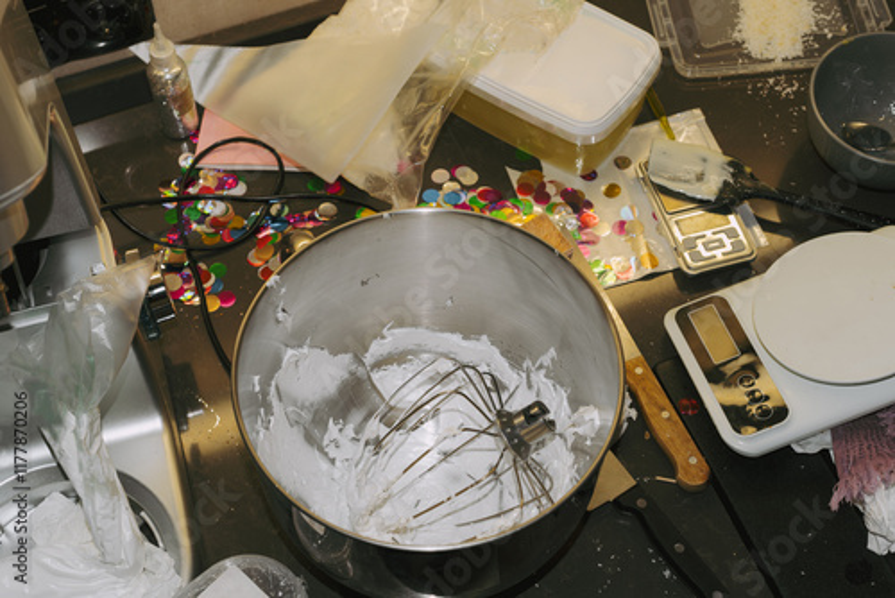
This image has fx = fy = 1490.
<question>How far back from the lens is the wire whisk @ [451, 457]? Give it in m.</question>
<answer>It's 0.921 metres away.</answer>
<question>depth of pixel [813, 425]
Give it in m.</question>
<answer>0.923 metres.</answer>
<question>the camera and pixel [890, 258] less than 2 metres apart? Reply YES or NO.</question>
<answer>YES</answer>
